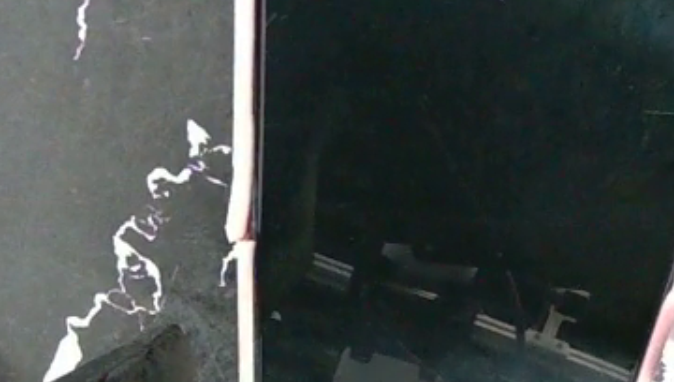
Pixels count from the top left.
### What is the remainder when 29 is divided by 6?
The remainder is 5.

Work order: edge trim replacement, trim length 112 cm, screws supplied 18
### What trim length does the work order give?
The work order gives a trim length of 112 cm.

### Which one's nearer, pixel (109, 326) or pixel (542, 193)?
pixel (542, 193)

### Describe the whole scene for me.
A dark grey surface with jagged white markings fills the left side, and a pale pinkish strip separates it from a very dark, glossy panel. The panel shows faint grey shapes and lines that look like reflections. Part of a pale, pinkish object shows at the lower right corner.

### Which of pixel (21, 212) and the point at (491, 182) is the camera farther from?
pixel (21, 212)

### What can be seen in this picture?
A dark surface with white streaks, a pale upright strip, a dark glossy panel with faint reflections, and part of a pale pinkish object in the bottom right corner.

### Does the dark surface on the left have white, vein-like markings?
Yes, it does.

